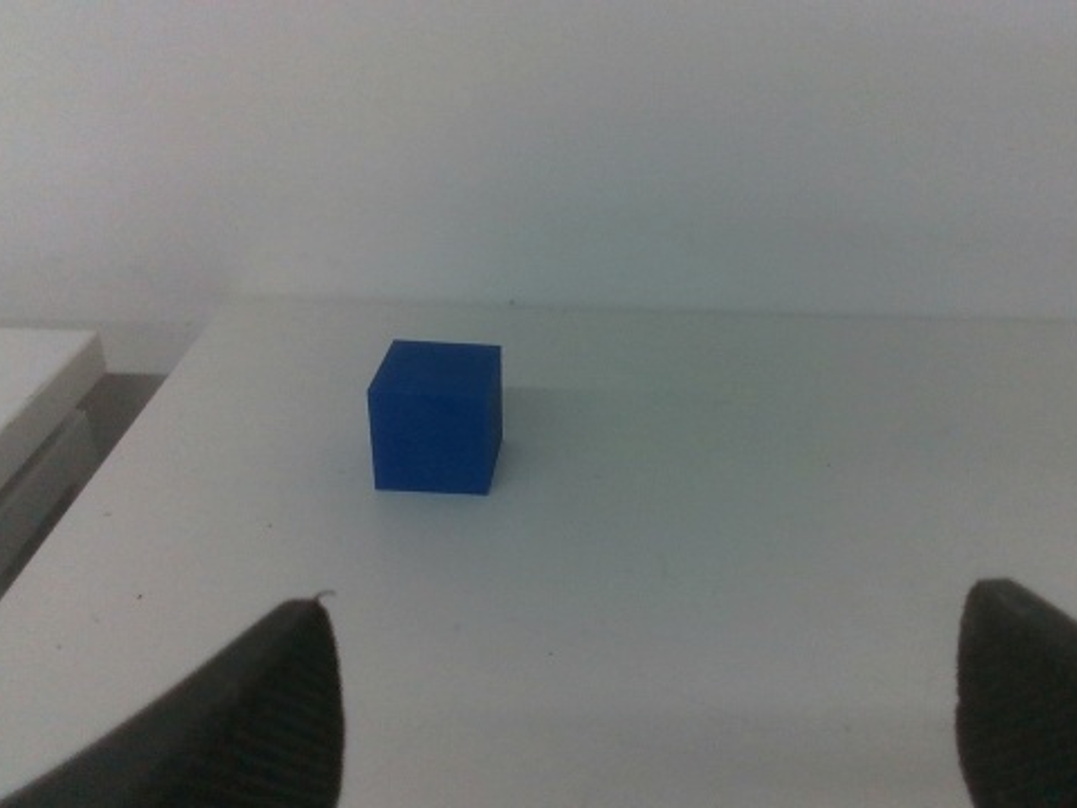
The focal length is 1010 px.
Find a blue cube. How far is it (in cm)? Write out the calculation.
Pixel: (431, 396)
Edge pixels: (435, 344), (435, 490)
Size in pixels = 490 - 344 = 146 px
True size ≈ 6.8 cm
Depth = focal length * true size / size in pixels = 1010 * 6.8 / 146 = 47.0 cm
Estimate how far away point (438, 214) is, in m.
0.609
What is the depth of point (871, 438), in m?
0.510
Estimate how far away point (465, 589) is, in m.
0.399
